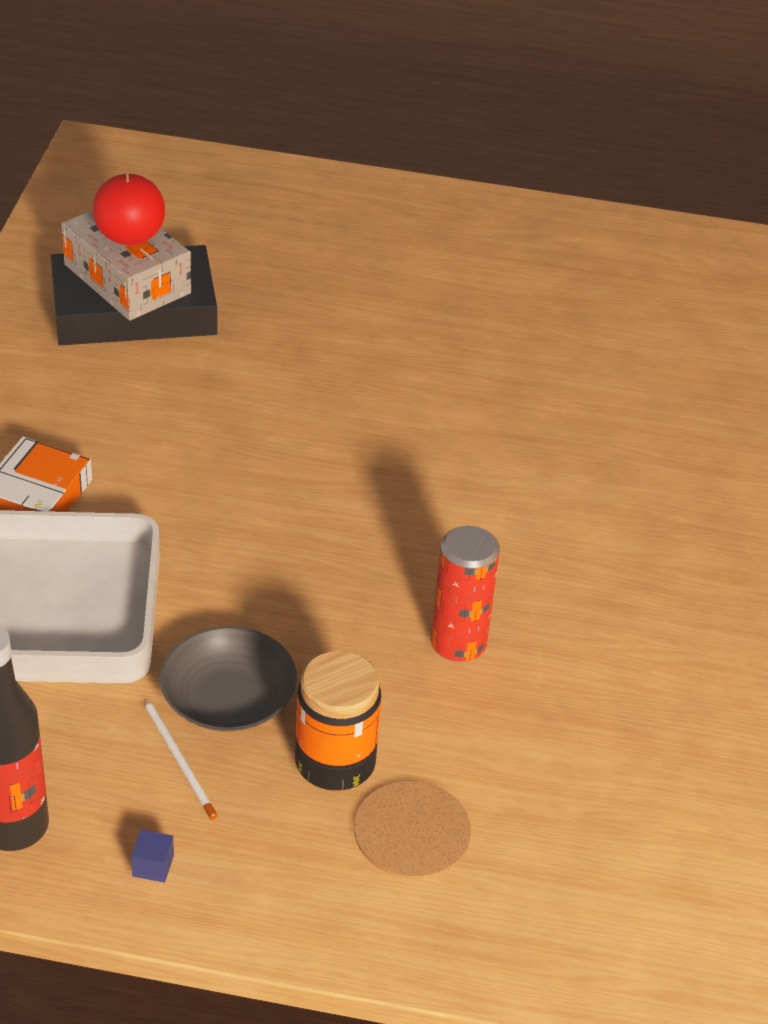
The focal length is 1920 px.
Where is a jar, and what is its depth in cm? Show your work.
Position in the image: (337, 720)
Edges: (335, 790), (341, 651)
Span in pixels = √((341 − 335)² + (790 − 651)²) = 139 px
Actual span ≈ 12.5 cm
Depth = focal length × actual span / span in pixels = 1920 × 12.5 / 139 = 172.7 cm
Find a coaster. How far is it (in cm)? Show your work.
Position in the image: (412, 829)
Edges: (354, 830), (470, 830)
Span in pixels = 470 − 354 = 116 px
Actual span ≈ 10.0 cm
Depth = focal length × actual span / span in pixels = 1920 × 10.0 / 116 = 165.5 cm
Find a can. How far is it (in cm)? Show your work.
Position in the image: (464, 593)
Edges: (436, 591), (492, 596)
Span in pixels = √((492 − 436)² + (596 − 591)²) = 56 px
Actual span ≈ 5.1 cm
Depth = focal length × actual span / span in pixels = 1920 × 5.1 / 56 = 174.9 cm
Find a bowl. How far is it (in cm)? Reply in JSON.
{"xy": [228, 678], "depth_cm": 175.7}
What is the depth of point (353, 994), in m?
1.532
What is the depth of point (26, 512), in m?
1.852
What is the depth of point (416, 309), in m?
2.171
